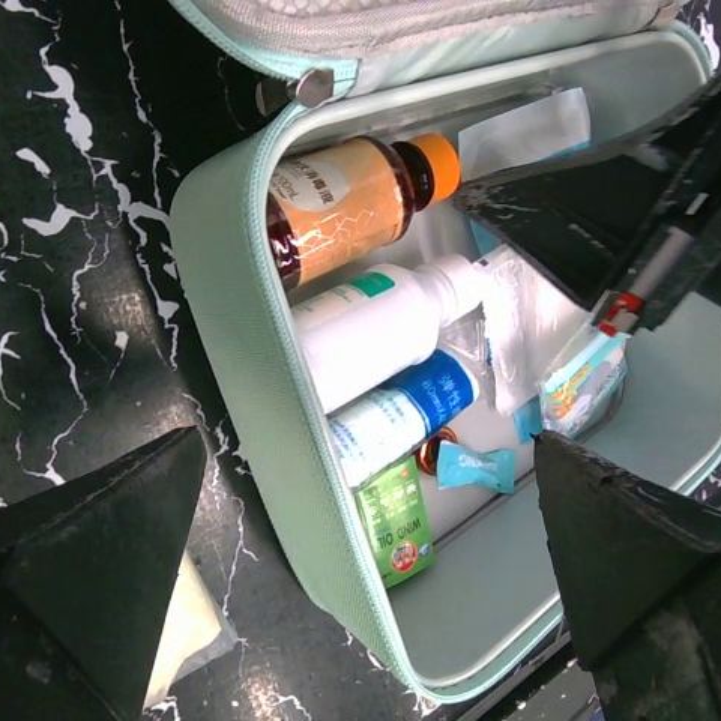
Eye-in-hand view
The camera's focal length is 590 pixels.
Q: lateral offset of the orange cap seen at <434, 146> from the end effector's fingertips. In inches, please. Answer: 1.1 inches right
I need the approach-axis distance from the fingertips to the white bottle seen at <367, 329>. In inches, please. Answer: 2.9 inches
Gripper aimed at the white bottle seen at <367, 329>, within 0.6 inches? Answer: no
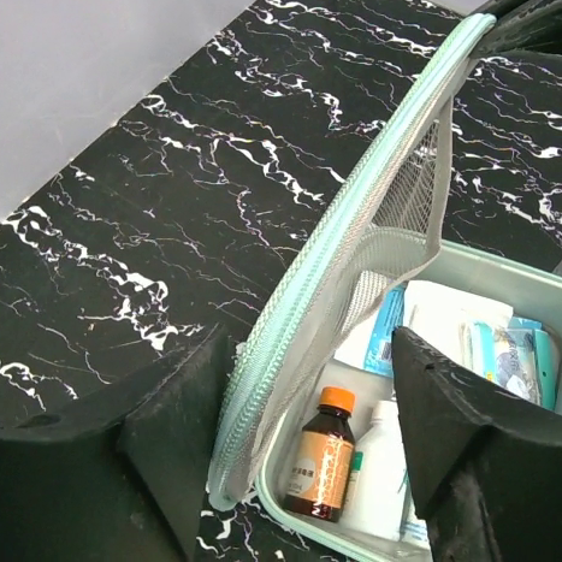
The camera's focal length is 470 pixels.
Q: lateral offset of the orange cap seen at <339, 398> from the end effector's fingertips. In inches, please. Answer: 0.9 inches right
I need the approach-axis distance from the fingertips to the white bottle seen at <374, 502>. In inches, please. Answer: 0.6 inches
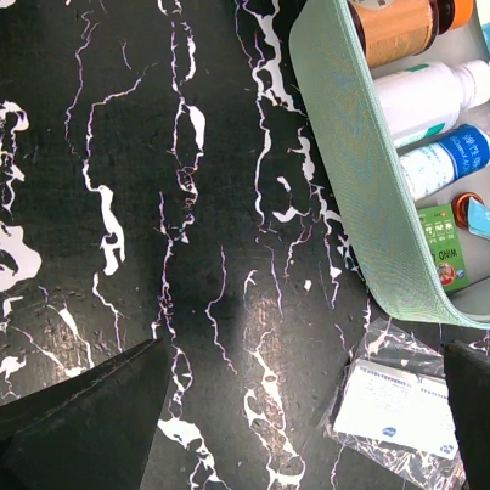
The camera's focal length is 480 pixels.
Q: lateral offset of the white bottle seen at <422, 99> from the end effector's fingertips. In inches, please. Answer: 2.7 inches right
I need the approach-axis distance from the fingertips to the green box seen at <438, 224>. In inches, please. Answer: 6.1 inches
